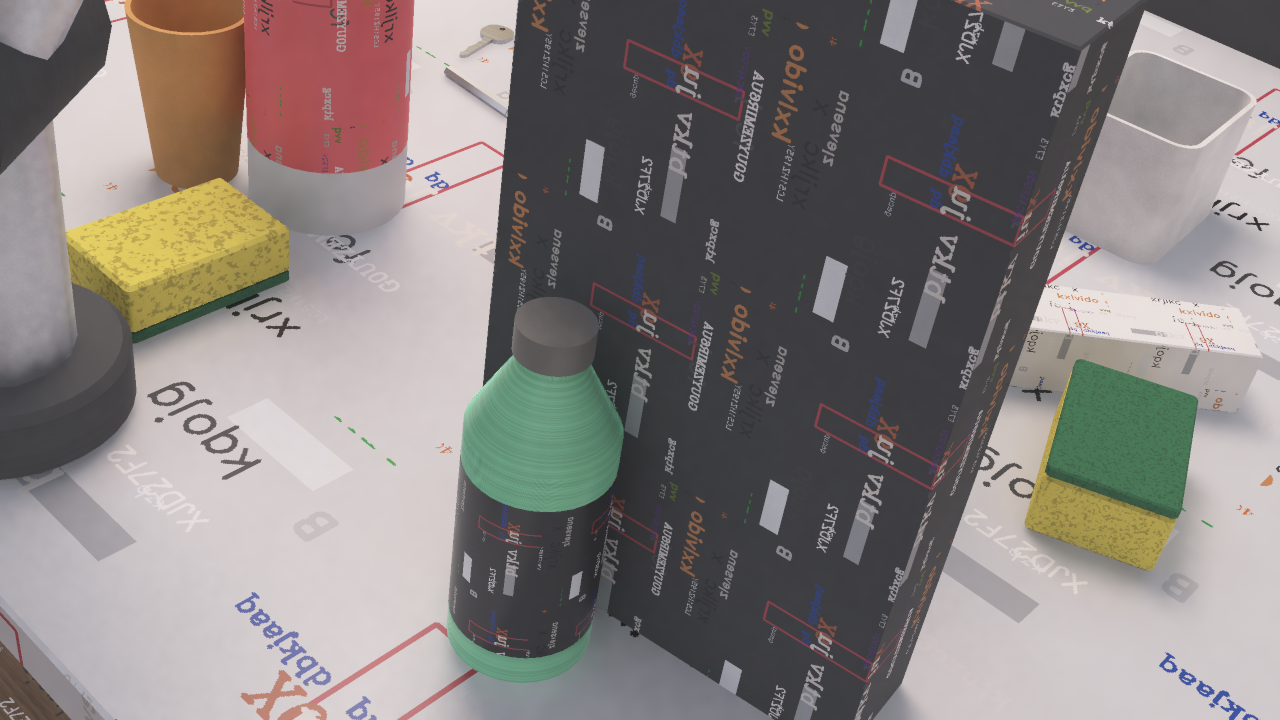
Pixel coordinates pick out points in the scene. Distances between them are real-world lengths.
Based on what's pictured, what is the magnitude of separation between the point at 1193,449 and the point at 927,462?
1.128 ft

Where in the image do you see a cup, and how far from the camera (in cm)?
(191, 85), 81.6 cm

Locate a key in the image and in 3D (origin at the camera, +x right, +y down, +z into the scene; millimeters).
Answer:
(489, 37), at (-104, -222, 1052)

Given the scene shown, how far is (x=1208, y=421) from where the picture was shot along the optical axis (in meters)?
0.817

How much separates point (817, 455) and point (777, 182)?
0.102 metres

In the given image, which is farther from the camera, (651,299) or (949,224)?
(651,299)

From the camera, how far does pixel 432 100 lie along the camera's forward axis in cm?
97.9

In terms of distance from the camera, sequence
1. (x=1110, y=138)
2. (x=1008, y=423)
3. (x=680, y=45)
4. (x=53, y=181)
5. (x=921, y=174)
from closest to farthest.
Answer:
(x=921, y=174) → (x=680, y=45) → (x=53, y=181) → (x=1008, y=423) → (x=1110, y=138)

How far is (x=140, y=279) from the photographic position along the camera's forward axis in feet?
2.410

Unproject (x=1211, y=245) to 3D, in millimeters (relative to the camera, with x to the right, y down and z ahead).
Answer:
(361, -72, 966)

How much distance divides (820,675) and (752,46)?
0.813 feet

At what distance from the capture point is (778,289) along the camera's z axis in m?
0.516

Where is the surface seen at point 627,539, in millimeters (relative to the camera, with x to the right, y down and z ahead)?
(-5, 73, 620)

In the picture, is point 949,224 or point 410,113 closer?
point 949,224

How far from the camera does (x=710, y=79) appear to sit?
1.620 feet

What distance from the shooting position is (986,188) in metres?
0.452

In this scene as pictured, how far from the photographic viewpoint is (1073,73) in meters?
0.421

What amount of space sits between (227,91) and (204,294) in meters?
0.131

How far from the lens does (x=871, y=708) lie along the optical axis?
0.608 m
